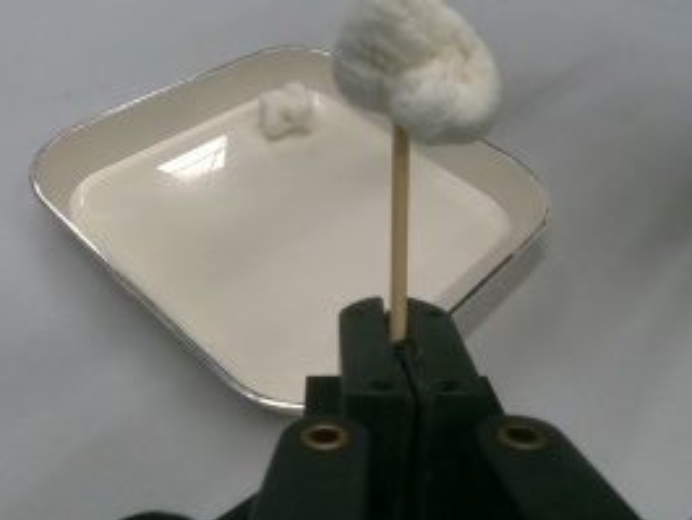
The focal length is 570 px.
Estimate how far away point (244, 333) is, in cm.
18.4
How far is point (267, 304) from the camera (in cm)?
19.2
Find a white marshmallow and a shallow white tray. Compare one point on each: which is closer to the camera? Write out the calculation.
White marshmallow: at (288, 108), depth: about 24.0 cm
Shallow white tray: at (228, 218), depth: about 21.5 cm
Depths: 21.5 < 24.0
Closer to the camera: shallow white tray
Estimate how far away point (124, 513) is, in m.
0.147
